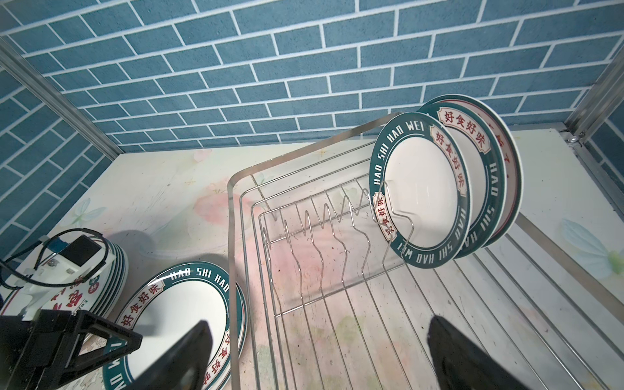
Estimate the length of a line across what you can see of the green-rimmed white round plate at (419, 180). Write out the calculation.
Physical span ≈ 17.2 cm
Edges: (397, 116), (443, 263)
Span in pixels = √((443 - 397)² + (263 - 116)²) = 154 px
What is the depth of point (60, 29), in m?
0.453
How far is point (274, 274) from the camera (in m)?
0.361
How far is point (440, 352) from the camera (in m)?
0.078
